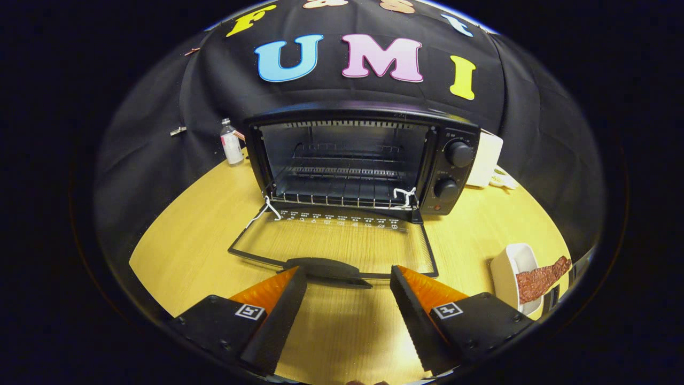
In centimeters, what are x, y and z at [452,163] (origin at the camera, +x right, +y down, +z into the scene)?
(13.9, -5.6, 19.9)

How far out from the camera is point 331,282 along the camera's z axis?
0.190 metres

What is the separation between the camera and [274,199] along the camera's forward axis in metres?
0.276

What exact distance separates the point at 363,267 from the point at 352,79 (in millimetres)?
756

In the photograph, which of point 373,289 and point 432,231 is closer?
point 373,289

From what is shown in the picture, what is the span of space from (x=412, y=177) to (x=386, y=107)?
128mm

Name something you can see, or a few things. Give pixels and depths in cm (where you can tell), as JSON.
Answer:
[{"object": "door handle", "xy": [326, 267], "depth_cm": 18.4}, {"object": "white dish", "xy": [505, 272]}]

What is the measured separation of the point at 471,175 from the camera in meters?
0.350

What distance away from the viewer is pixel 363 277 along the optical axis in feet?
0.590

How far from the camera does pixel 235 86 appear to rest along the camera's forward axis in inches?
19.45

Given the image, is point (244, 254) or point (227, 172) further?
point (227, 172)

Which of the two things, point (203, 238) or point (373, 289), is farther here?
point (203, 238)

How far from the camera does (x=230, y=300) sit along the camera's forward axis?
0.066 meters

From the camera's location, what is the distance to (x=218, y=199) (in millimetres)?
347

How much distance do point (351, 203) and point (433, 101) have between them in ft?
2.372

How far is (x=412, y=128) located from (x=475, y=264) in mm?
246

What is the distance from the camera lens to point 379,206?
0.264 metres

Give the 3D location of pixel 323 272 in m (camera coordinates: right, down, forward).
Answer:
(-0.027, 0.094, 0.181)
